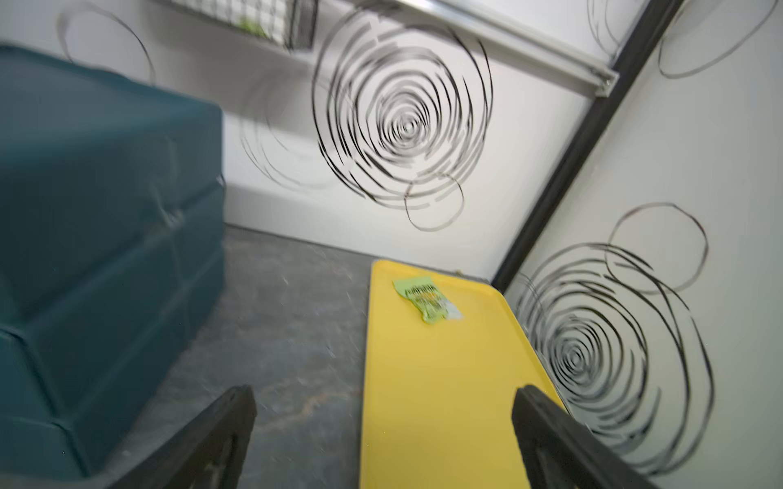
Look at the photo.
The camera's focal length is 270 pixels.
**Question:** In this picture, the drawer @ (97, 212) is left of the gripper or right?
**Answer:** left

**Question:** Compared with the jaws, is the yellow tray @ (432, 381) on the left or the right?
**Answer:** right

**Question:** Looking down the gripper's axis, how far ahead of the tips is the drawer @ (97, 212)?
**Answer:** 3.2 inches

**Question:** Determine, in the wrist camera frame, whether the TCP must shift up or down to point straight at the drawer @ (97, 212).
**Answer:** up

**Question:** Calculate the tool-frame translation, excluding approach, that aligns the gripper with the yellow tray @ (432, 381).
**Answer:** right by 2.4 inches; down by 8.4 inches

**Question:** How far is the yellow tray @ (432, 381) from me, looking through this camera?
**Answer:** 13.7 inches

